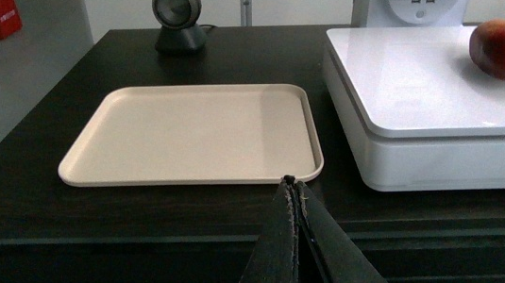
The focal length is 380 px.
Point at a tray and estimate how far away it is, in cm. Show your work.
Location: (201, 134)
Edges: (78, 136), (316, 133)
Size in the image = √((316 - 78)² + (136 - 133)²) = 238 px
Physical size ≈ 30.5 cm
Distance from the camera = focal length · physical size / size in the image = 380 · 30.5 / 238 = 48.7 cm
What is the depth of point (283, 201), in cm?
8.8
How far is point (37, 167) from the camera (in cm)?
45.3
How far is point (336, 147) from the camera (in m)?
0.47
